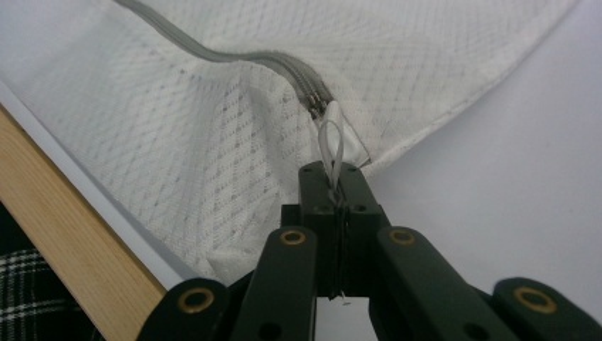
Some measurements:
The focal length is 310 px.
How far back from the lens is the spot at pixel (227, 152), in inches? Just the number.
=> 6.2
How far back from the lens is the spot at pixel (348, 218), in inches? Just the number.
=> 3.1
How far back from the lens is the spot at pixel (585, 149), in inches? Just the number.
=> 6.4
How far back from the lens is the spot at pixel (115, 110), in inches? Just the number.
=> 7.2
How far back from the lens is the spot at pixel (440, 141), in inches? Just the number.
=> 6.5
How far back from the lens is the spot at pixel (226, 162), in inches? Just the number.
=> 6.1
